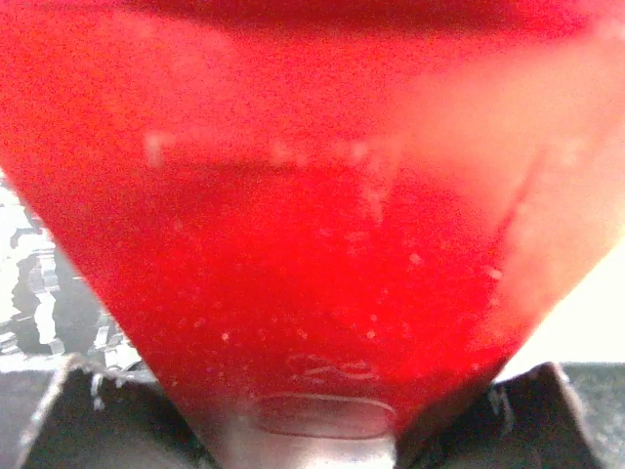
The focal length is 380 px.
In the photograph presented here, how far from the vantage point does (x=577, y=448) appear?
0.031 metres

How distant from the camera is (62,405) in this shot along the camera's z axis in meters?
0.032

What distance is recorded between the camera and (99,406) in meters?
0.033

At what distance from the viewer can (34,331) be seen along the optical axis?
0.427m

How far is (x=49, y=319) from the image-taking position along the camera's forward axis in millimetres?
445

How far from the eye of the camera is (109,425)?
31 mm

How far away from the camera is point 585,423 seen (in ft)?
0.101

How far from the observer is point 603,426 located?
3.0 cm

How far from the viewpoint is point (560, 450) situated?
0.029 meters
